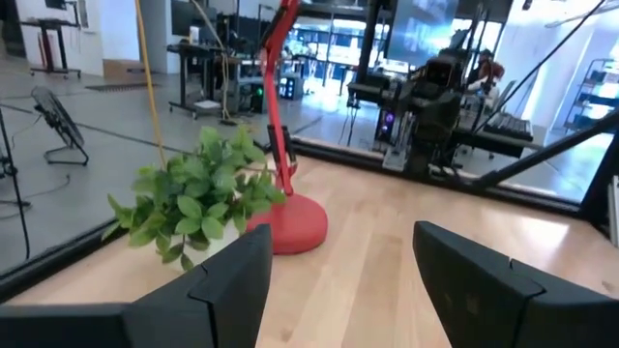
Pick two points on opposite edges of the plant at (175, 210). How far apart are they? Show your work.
Physical size ≈ 14.4 cm
Endpoints: (129, 243), (263, 151)
Apparent size = sqrt((263 - 129)^2 + (243 - 151)^2) = 163 px
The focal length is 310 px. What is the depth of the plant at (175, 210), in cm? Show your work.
Distance from the camera = focal length * physical size / apparent size = 310 * 14.4 / 163 = 27.4 cm
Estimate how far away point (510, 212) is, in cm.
63.9
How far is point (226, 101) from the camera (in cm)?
499.4
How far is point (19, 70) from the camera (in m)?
5.297
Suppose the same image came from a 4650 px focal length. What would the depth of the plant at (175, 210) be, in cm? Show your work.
Distance from the camera = focal length * physical size / apparent size = 4650 * 14.4 / 163 = 410.8 cm
